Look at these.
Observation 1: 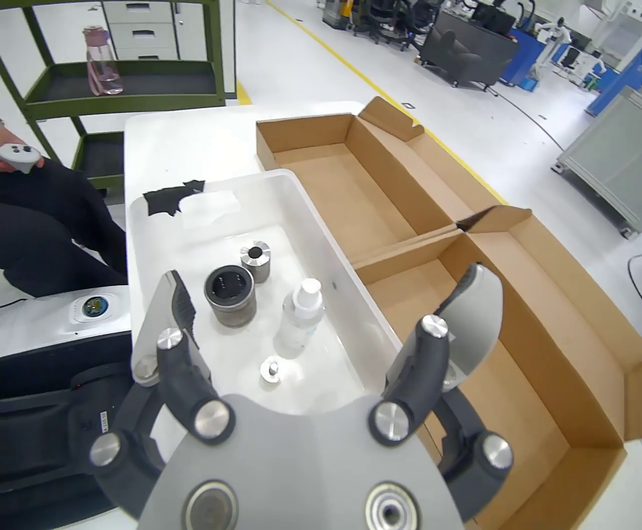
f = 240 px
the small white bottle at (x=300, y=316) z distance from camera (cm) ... 21
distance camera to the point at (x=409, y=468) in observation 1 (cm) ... 5
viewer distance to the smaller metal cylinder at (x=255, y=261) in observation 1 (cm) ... 29
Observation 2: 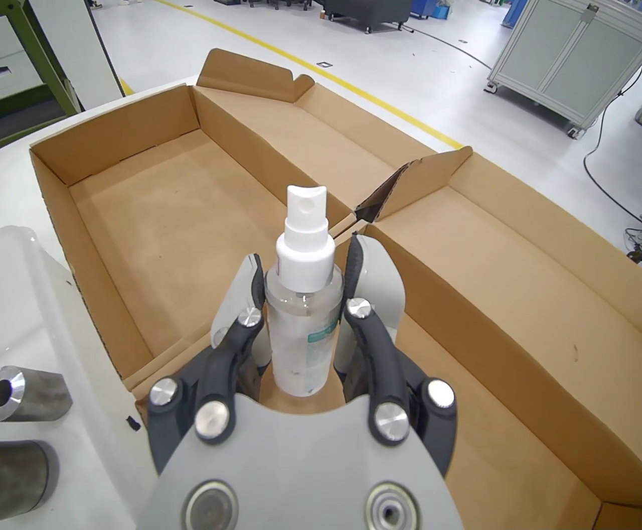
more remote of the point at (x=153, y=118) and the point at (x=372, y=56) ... point at (x=372, y=56)
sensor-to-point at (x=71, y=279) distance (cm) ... 17
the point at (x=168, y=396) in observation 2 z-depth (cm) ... 7
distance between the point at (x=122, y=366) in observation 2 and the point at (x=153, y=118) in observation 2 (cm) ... 33
